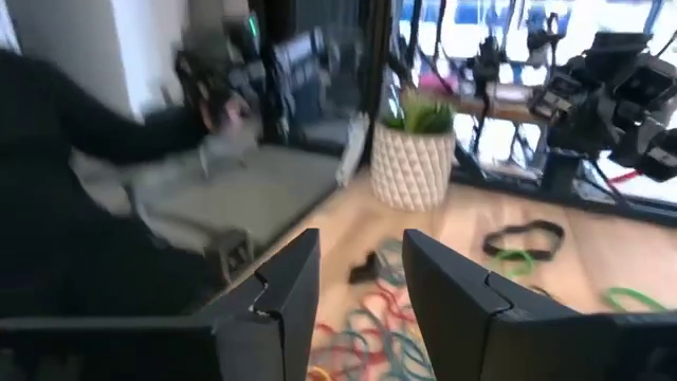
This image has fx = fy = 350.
Euclidean distance to the white pot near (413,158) from fingertips (centimetres): 42.9
